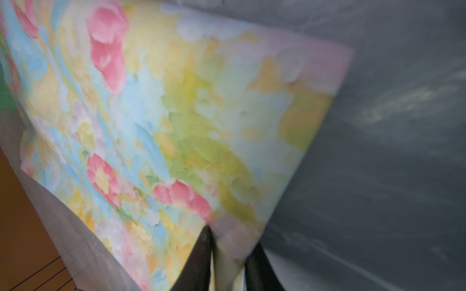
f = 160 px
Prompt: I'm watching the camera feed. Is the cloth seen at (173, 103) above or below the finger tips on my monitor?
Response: above

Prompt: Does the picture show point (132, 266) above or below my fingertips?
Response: below

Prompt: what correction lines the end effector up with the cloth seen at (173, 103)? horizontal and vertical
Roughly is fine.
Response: 21mm left / 70mm up

